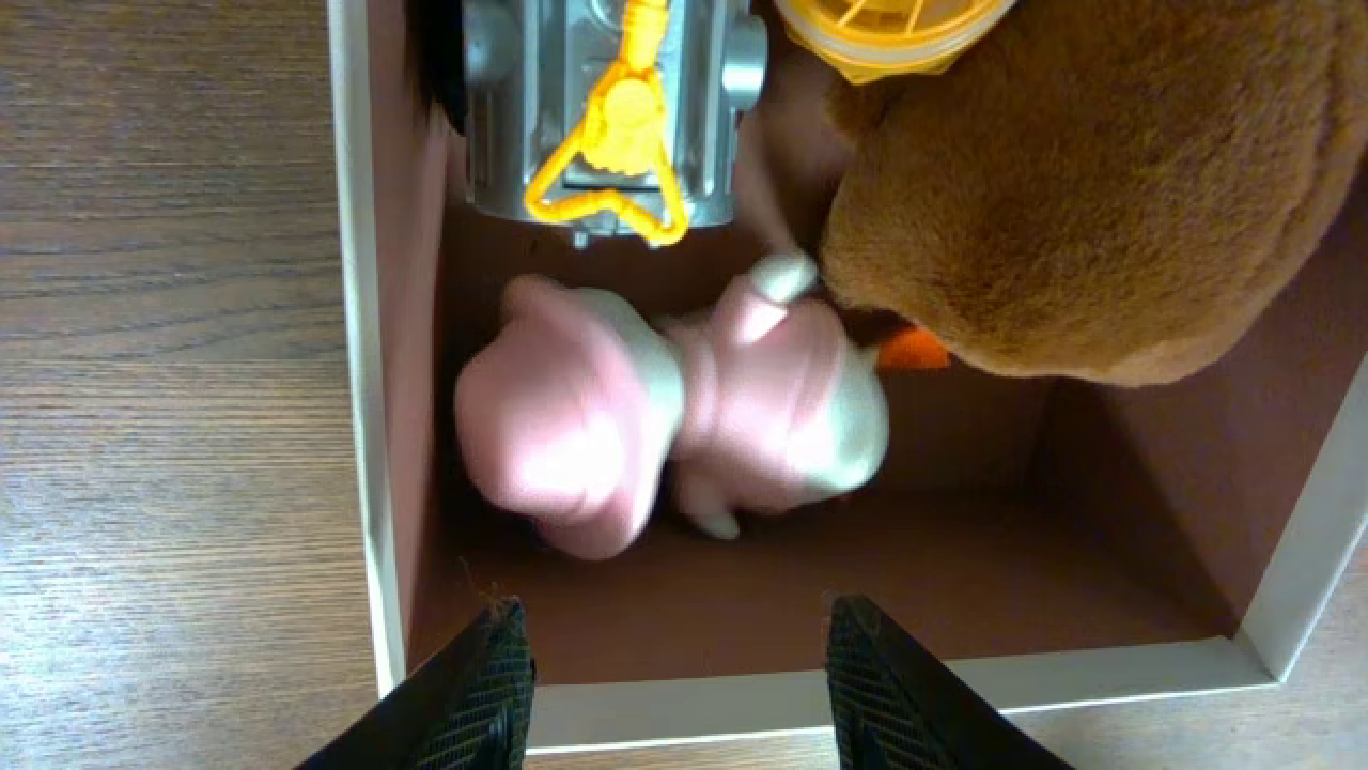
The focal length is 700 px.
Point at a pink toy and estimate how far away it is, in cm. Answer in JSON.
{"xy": [749, 396], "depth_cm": 16.0}
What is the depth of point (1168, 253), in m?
0.119
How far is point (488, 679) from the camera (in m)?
0.076
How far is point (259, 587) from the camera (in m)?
0.202
